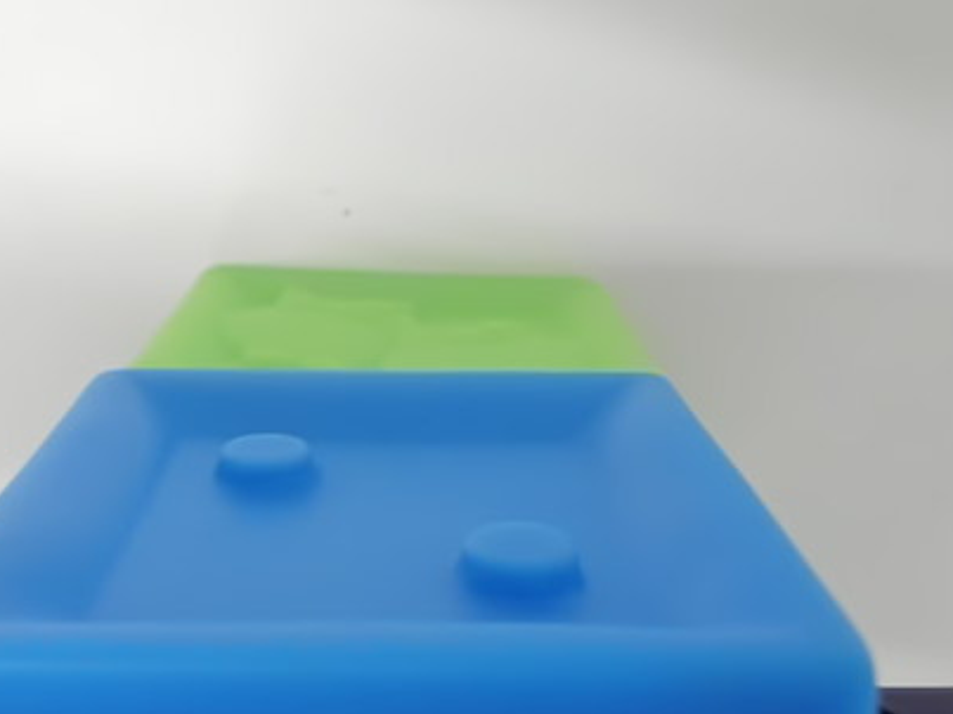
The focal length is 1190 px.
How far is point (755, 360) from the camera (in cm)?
16.7
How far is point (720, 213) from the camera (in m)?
0.16
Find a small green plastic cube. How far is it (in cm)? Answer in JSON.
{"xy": [249, 315], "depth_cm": 14.3}
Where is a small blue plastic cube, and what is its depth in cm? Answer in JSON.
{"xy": [306, 665], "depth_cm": 6.9}
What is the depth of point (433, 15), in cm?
15.4
